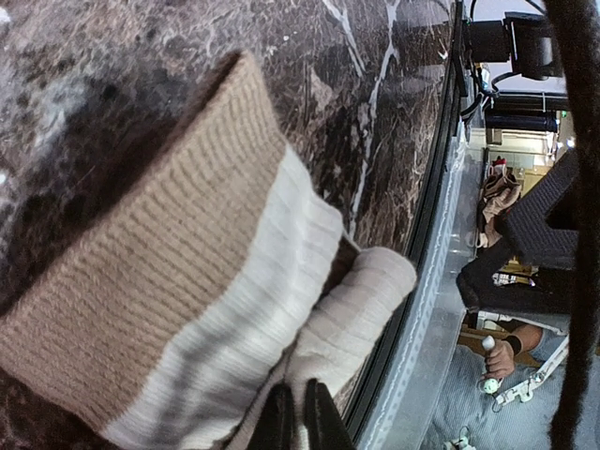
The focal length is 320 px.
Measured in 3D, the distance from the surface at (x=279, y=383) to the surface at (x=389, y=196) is 5in.
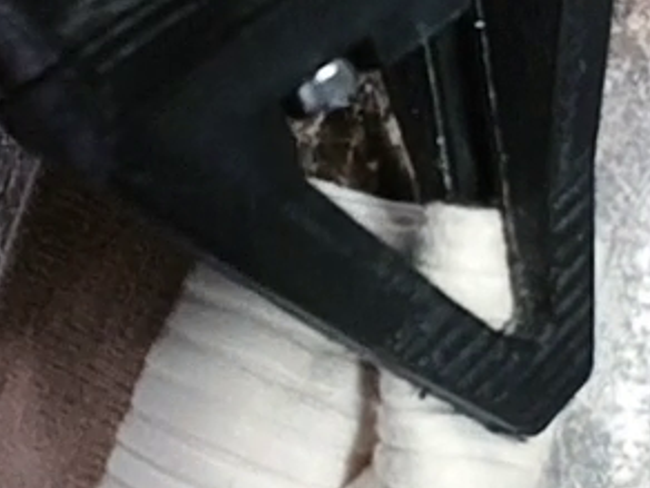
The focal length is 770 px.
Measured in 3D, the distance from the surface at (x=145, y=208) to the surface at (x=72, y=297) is 3in.
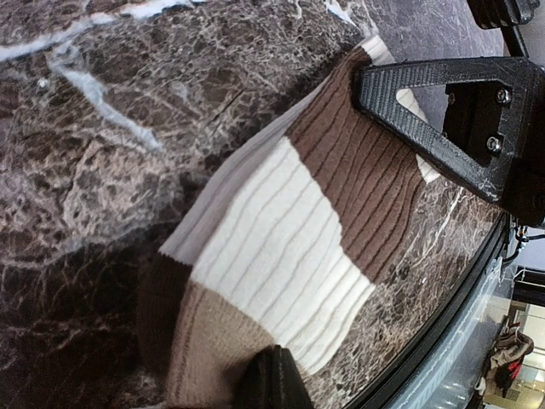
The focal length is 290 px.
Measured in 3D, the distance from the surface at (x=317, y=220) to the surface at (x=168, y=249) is 2in.
